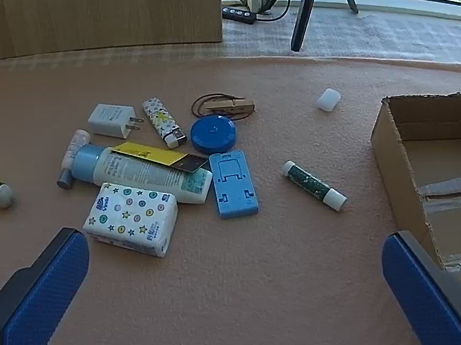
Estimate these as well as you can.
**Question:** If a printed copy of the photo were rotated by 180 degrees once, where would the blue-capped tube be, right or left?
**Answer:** right

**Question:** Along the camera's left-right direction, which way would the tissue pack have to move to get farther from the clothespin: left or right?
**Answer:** left

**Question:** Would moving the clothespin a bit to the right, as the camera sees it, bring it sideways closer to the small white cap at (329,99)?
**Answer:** yes

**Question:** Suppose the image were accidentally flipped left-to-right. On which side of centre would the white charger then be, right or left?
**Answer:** right

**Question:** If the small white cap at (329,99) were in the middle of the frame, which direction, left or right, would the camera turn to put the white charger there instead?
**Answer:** left

